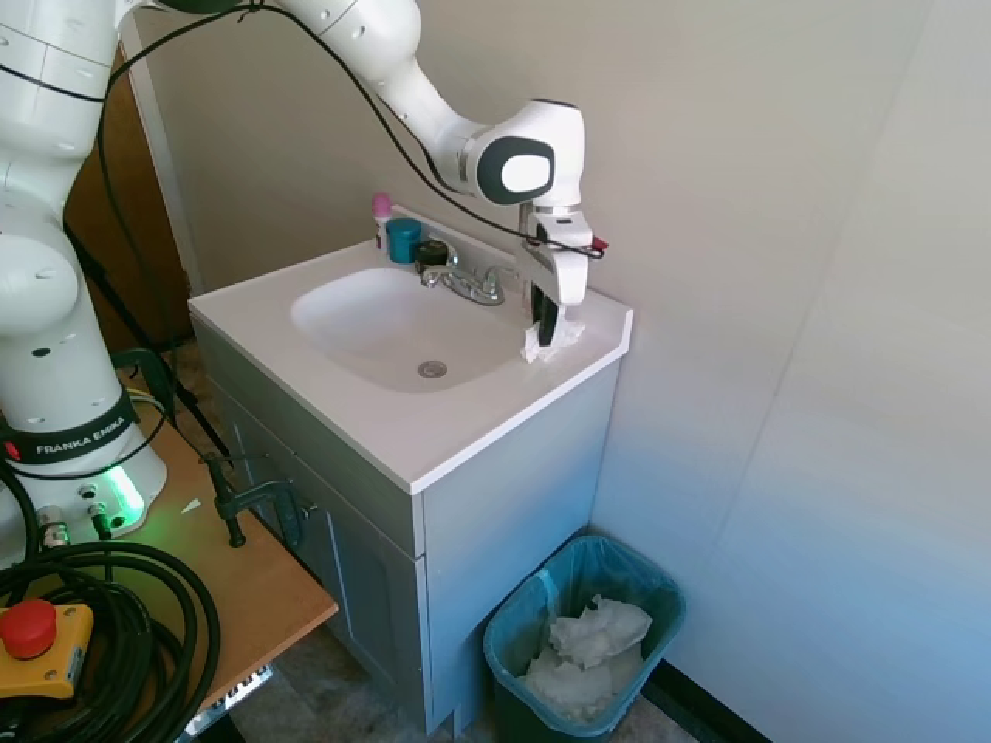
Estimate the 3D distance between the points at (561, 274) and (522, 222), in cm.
10.5
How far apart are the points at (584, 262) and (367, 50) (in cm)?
36.4
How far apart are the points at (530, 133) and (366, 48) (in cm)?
23.0
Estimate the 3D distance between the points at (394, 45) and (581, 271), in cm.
35.3
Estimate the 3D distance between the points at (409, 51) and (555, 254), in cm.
29.7
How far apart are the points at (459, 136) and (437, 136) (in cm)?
3.6
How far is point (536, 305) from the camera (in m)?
0.946
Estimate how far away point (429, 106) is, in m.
0.785
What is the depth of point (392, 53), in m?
0.626
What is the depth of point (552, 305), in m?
0.897
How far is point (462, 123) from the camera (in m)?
0.820
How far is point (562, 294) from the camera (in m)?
0.819
